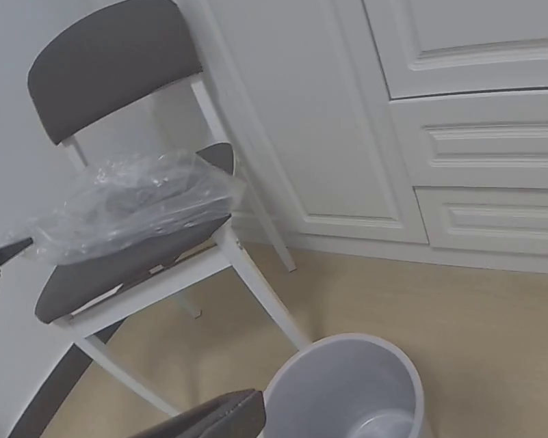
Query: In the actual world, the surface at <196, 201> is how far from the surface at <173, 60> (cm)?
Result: approximately 38.3 cm
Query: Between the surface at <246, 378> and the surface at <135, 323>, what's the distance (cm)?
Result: approximately 58.0 cm
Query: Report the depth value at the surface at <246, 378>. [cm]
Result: approximately 83.4 cm
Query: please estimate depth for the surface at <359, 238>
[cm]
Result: approximately 90.7 cm
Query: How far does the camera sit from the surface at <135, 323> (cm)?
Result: approximately 124.6 cm
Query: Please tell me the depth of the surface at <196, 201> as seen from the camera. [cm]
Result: approximately 53.0 cm
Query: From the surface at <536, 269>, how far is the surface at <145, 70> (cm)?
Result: approximately 95.0 cm
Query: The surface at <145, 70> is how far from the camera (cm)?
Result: approximately 74.6 cm
